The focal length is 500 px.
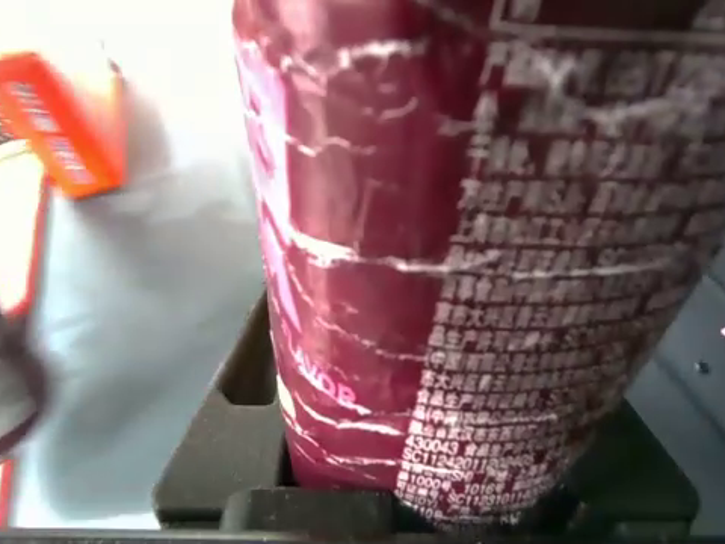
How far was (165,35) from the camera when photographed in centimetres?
55.7

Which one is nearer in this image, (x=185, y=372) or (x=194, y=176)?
(x=185, y=372)

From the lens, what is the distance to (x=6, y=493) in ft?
0.75

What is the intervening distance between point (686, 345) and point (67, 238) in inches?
14.65

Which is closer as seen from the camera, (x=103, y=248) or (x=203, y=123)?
(x=103, y=248)

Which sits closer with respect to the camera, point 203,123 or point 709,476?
point 709,476

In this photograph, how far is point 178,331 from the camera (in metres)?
0.28

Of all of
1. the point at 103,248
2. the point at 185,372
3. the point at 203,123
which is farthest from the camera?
the point at 203,123

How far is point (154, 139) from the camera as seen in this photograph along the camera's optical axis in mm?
416

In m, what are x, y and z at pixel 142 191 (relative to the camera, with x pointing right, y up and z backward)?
(-0.166, 0.061, -0.371)

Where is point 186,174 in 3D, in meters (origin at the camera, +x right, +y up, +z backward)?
(-0.136, 0.075, -0.380)

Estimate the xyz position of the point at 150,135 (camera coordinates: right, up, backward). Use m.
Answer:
(-0.182, 0.117, -0.421)

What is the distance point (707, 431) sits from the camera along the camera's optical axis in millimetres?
212

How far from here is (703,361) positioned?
20.8 centimetres

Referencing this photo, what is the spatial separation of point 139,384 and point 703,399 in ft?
0.88

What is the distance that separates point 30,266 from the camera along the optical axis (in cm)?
32.7

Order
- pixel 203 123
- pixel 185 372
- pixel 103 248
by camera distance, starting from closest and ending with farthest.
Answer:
pixel 185 372 < pixel 103 248 < pixel 203 123

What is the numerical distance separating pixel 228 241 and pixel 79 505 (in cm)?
16.9

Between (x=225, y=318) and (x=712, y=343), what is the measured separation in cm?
23.6

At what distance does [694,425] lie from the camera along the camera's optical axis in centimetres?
21.5

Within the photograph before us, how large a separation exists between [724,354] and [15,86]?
1.269 ft

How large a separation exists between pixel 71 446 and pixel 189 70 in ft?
1.26

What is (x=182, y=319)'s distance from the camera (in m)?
0.29
